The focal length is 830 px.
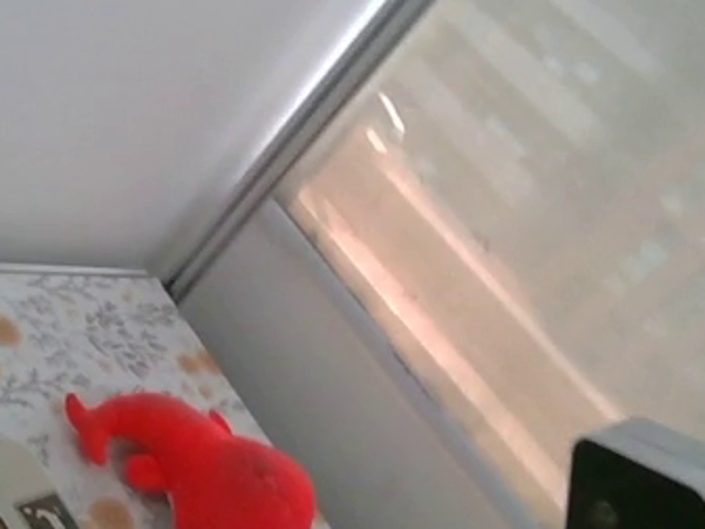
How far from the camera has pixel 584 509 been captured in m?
0.23

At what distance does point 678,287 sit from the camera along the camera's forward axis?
82.4cm

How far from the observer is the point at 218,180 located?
3.131 ft

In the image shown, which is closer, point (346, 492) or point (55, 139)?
point (55, 139)

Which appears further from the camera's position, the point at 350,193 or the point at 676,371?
the point at 350,193

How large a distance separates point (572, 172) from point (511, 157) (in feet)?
0.21

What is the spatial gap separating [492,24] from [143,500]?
1.960 ft

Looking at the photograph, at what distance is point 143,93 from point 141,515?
0.39 m

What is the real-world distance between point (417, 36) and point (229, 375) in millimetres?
461

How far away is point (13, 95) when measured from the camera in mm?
667

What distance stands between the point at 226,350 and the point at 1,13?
0.54 metres

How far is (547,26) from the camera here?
34.47 inches

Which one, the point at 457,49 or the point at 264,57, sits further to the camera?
the point at 457,49

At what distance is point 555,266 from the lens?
87.2cm

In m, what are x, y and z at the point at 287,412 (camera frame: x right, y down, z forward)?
(-0.080, 0.182, 1.000)

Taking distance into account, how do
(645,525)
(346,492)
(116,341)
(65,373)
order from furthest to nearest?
(346,492) > (116,341) > (65,373) > (645,525)

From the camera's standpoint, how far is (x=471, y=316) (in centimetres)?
91.2

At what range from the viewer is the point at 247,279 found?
103.4 centimetres

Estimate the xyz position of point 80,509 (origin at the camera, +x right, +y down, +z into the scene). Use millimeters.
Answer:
(-212, 191, 613)

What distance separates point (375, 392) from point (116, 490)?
371mm

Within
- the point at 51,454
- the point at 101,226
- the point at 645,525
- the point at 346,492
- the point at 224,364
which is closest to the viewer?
the point at 645,525

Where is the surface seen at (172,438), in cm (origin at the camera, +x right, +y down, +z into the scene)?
(-15.0, 14.5, 67.0)

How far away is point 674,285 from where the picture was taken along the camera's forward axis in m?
0.83
